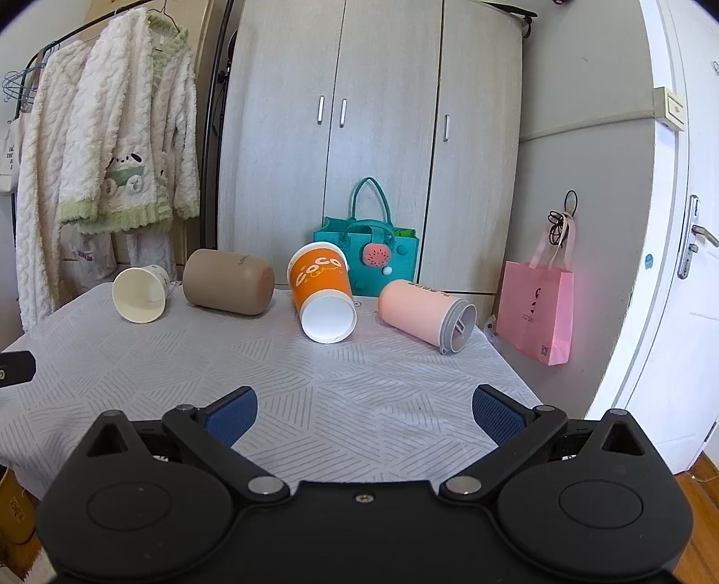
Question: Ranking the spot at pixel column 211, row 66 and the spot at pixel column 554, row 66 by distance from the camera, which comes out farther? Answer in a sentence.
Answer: I think the spot at pixel column 211, row 66.

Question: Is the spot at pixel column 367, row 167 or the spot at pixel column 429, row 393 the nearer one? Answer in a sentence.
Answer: That's the spot at pixel column 429, row 393.

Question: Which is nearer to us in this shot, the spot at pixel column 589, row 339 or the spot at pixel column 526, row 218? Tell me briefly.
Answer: Should be the spot at pixel column 589, row 339.

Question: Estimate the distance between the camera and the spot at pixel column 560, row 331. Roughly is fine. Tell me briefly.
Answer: Roughly 803 mm.

